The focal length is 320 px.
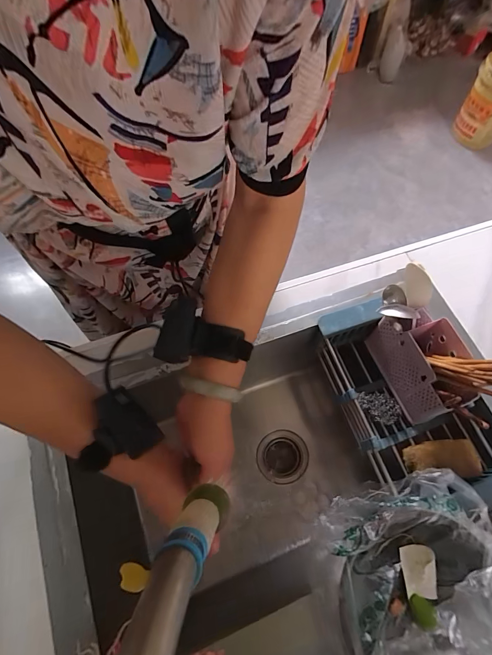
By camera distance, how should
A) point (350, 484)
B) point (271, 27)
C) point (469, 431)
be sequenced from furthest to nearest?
point (350, 484) > point (469, 431) > point (271, 27)

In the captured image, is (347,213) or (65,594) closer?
(65,594)

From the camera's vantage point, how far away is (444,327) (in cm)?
50.2

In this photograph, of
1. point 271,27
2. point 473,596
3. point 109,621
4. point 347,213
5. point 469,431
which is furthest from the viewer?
point 347,213

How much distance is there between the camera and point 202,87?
0.221 meters

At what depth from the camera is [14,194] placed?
263 millimetres

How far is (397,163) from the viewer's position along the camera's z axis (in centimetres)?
204.1

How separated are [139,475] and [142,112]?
31.2 centimetres

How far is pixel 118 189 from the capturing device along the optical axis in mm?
276

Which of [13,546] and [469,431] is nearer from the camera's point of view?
[13,546]

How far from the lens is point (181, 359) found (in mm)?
335

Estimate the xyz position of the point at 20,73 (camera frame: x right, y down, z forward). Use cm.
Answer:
(-11.8, -13.3, 19.4)

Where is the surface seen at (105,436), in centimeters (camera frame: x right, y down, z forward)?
(-13.4, 10.9, 30.8)

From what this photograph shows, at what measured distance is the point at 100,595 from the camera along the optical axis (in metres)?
0.396

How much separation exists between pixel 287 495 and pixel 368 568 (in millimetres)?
276

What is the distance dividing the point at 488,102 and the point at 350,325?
210.1 centimetres

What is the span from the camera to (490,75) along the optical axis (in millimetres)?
1781

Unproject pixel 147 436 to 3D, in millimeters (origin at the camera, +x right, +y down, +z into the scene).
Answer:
(-96, 111, 314)

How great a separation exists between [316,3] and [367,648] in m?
0.568

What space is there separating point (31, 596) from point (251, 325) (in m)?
0.442

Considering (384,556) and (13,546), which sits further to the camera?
(13,546)

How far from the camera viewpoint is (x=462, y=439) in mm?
510
